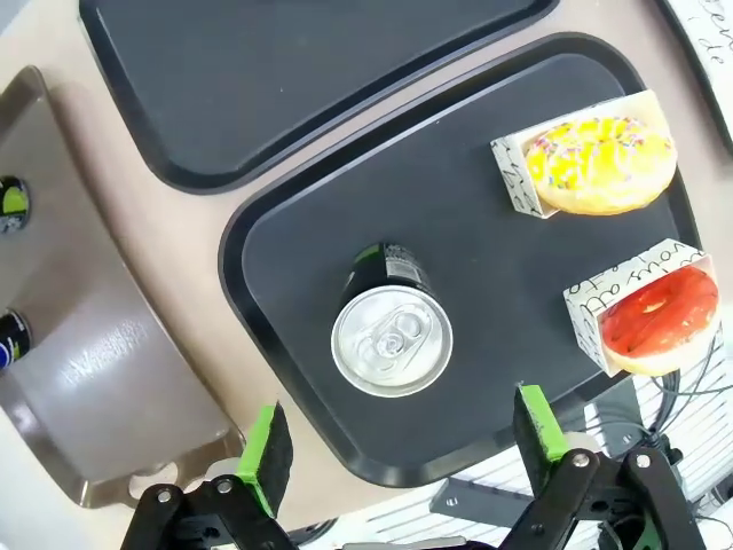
How far away from the viewer does the spot at pixel (469, 500) sit? Round it. 20 inches
please estimate depth for the spot at pixel (433, 405)
Round it. 12 inches
Determine whether the spot at pixel (355, 456) or the spot at pixel (360, 169) is closer to the camera. the spot at pixel (360, 169)
Estimate depth: the spot at pixel (81, 154). Round it. 11 inches
Using depth, how far is the spot at pixel (58, 125) from the spot at pixel (360, 169)? Round it. 10 inches
Where along the depth axis is the spot at pixel (58, 125), counting from the camera? Round it. 10 inches
